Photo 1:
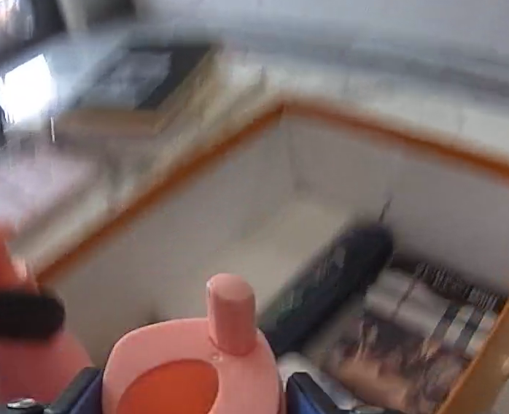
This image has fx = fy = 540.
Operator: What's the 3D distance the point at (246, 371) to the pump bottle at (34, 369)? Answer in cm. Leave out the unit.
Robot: 11.2
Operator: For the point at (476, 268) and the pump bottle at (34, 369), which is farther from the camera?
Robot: point at (476, 268)
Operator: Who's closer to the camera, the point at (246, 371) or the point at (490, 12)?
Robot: point at (246, 371)
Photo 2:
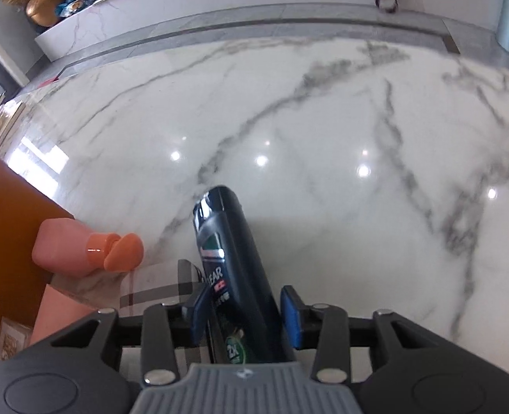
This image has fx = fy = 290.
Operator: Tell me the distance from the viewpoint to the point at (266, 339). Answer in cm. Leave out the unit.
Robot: 11.2
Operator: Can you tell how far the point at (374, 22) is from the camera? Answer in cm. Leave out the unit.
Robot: 115.2
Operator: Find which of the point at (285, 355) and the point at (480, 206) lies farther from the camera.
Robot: point at (480, 206)
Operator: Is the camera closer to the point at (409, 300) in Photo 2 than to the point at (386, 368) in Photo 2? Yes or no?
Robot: no
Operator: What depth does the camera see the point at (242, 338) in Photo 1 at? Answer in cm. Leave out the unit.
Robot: 12.1
